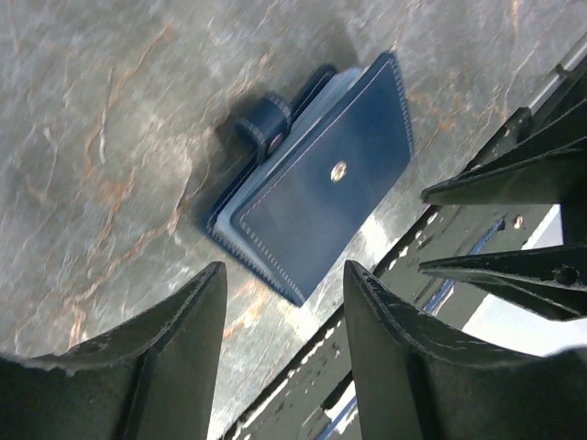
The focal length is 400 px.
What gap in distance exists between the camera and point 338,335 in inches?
9.73

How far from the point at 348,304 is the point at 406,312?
3.8 centimetres

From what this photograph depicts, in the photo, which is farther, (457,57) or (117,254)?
(457,57)

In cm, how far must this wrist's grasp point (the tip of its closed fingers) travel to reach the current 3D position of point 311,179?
3.9

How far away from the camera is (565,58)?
0.34 meters

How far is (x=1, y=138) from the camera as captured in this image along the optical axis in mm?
129

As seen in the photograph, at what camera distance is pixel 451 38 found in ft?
0.82

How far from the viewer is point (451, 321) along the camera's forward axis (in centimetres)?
31.6

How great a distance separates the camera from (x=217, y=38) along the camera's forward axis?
16.3 centimetres

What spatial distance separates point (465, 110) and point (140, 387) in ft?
0.90

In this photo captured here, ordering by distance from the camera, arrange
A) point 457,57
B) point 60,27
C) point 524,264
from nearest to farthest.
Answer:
point 60,27 < point 524,264 < point 457,57

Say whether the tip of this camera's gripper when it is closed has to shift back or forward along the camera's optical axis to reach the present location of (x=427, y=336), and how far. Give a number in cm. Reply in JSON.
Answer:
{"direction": "back", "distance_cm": 6.9}

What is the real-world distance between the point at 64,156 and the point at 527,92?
331 mm

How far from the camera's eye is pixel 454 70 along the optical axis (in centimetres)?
25.7

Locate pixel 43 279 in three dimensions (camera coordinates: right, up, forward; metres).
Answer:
(-0.093, -0.022, 0.145)

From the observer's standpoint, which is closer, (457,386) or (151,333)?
(457,386)

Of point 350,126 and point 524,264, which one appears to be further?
point 524,264

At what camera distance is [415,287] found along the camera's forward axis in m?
0.28

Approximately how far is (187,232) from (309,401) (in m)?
0.14

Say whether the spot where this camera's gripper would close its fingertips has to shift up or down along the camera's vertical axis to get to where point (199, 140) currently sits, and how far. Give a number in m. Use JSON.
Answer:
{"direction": "up", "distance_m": 0.053}

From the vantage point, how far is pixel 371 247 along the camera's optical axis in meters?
0.25

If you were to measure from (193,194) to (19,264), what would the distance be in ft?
0.23

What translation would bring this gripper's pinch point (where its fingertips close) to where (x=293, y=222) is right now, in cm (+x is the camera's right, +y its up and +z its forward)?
(0.4, 1.8, 1.5)

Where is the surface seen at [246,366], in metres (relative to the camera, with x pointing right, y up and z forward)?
(-0.025, -0.078, 0.209)

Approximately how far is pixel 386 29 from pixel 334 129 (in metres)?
0.10

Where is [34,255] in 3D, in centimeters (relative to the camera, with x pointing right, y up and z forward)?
(-9.4, -1.3, 14.1)

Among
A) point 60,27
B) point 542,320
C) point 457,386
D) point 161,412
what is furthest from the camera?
point 542,320
